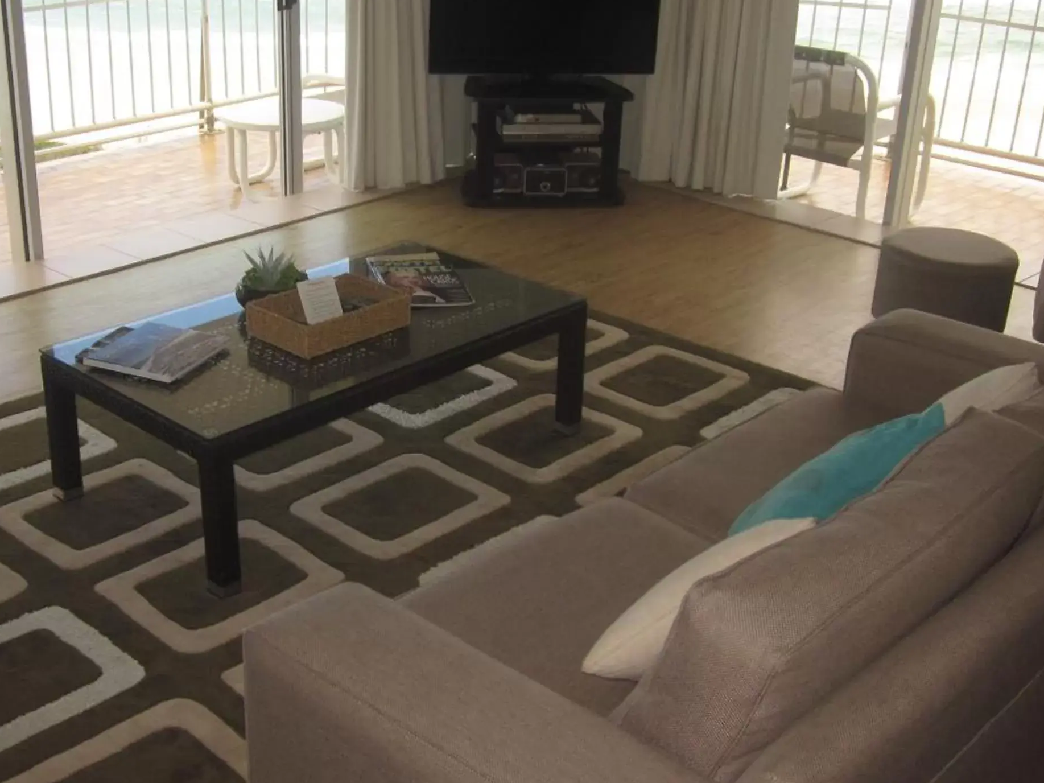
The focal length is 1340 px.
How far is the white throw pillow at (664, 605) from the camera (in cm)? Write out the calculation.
Endpoints: (595, 676), (773, 520)
Real size ≈ 34.2 cm
Size in pixels = √((773 − 595)² + (676 − 520)²) = 237 px
Distance from the camera = focal length × real size / size in pixels = 1340 × 34.2 / 237 = 193.4 cm
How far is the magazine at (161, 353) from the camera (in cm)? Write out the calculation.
Endpoints: (76, 360), (226, 343)
Real size ≈ 37.6 cm
Size in pixels = √((226 − 76)² + (360 − 343)²) = 151 px
Distance from the camera = focal length × real size / size in pixels = 1340 × 37.6 / 151 = 333.7 cm
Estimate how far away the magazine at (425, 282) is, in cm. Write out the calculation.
Endpoints: (365, 259), (472, 301)
Real size ≈ 32.7 cm
Size in pixels = √((472 − 365)² + (301 − 259)²) = 115 px
Distance from the camera = focal length × real size / size in pixels = 1340 × 32.7 / 115 = 381.0 cm
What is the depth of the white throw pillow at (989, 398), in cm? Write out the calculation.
Endpoints: (942, 409), (1038, 373)
Real size ≈ 18.2 cm
Size in pixels = √((1038 − 942)² + (409 − 373)²) = 103 px
Distance from the camera = focal length × real size / size in pixels = 1340 × 18.2 / 103 = 236.8 cm
